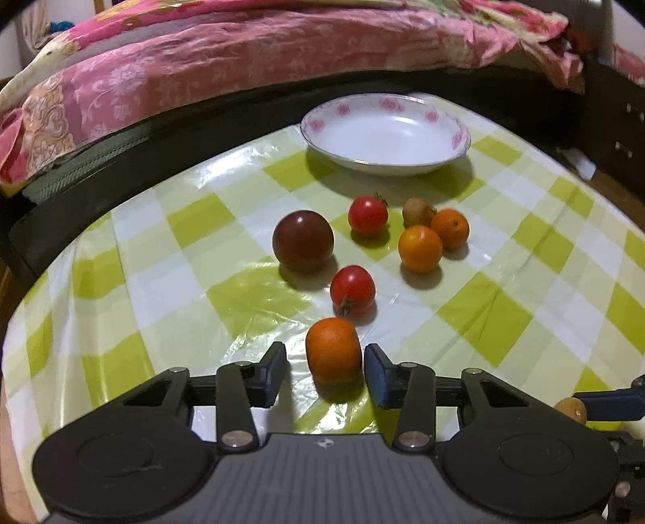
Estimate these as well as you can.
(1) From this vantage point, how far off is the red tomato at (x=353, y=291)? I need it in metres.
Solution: 0.178 m.
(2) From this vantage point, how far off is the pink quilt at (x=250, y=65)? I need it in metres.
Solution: 0.285 m.
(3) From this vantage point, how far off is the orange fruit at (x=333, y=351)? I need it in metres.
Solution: 0.145 m.
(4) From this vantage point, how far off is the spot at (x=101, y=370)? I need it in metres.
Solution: 0.162 m.
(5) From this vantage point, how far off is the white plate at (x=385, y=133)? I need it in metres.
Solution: 0.327 m.
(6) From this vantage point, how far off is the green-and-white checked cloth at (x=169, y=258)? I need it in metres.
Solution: 0.230 m.
